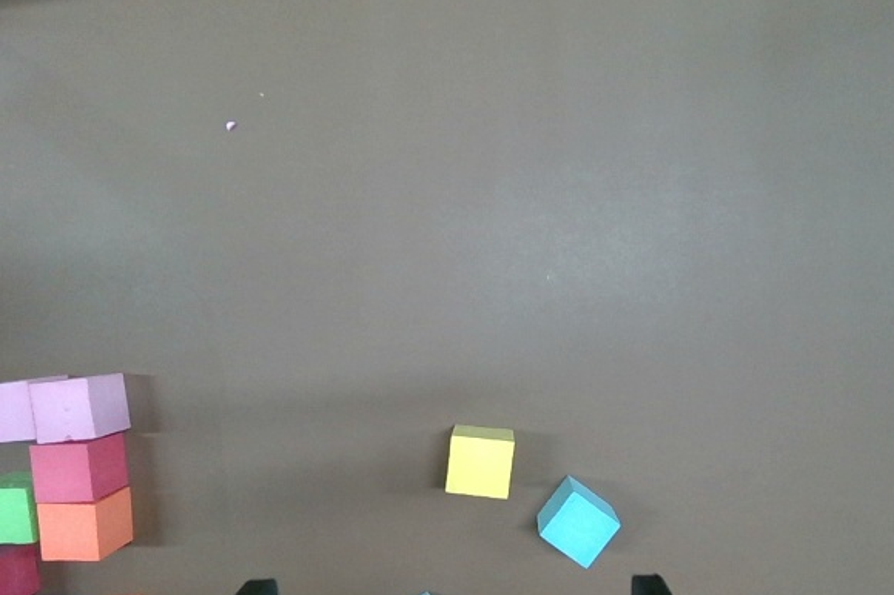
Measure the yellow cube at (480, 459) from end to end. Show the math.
True size ≈ 7.1 cm
Endpoints: (476, 496), (484, 427)
Apparent size = √((484 − 476)² + (496 − 427)²) = 69 px
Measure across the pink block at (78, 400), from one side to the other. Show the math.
True size ≈ 6.1 cm
Endpoints: (75, 378), (84, 439)
Apparent size = √((84 − 75)² + (439 − 378)²) = 62 px
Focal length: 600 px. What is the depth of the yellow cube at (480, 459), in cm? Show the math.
Distance = focal length × true size / apparent size = 600 × 7.1 / 69 = 61.7 cm
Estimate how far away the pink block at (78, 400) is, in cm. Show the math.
Distance = focal length × true size / apparent size = 600 × 6.1 / 62 = 59.0 cm
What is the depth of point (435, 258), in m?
0.633
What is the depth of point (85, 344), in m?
0.645
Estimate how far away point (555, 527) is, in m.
0.605
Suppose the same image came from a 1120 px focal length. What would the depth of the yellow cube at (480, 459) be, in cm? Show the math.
Distance = focal length × true size / apparent size = 1120 × 7.1 / 69 = 115.2 cm
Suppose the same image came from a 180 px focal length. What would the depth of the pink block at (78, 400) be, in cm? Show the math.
Distance = focal length × true size / apparent size = 180 × 6.1 / 62 = 17.7 cm
